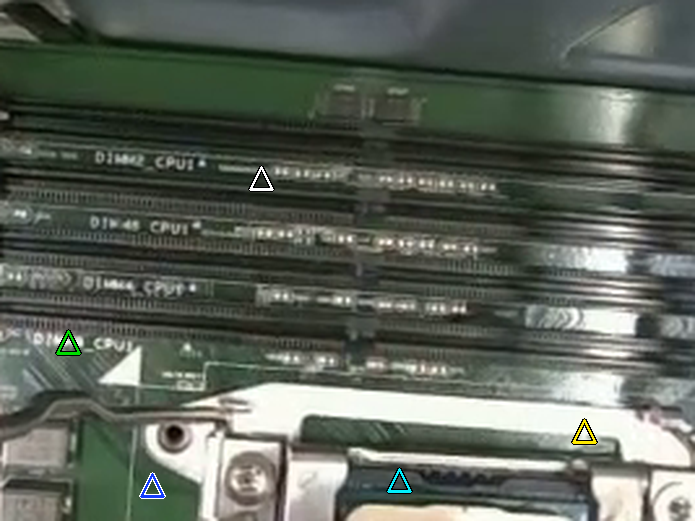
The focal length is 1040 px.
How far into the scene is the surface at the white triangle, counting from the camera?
The surface at the white triangle sits about 6.6 in away.
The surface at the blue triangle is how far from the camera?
It's about 6.6 in away.
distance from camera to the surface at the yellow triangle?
That's 6.9 in.
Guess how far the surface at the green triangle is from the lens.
That's 6.5 in.
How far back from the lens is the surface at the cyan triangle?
About 6.6 in from the camera.
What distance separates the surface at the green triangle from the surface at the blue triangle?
Estimated: 1.1 in.
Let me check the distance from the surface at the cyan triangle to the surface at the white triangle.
2.1 in
